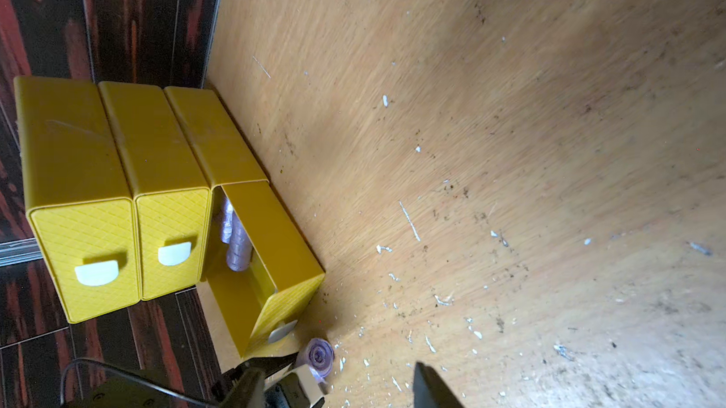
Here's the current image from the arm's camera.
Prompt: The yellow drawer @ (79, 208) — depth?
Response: 26.6 cm

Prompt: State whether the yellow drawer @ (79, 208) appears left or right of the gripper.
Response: left

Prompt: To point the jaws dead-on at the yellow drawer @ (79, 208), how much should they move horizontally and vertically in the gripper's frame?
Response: 22.6 cm to the left, 2.7 cm down

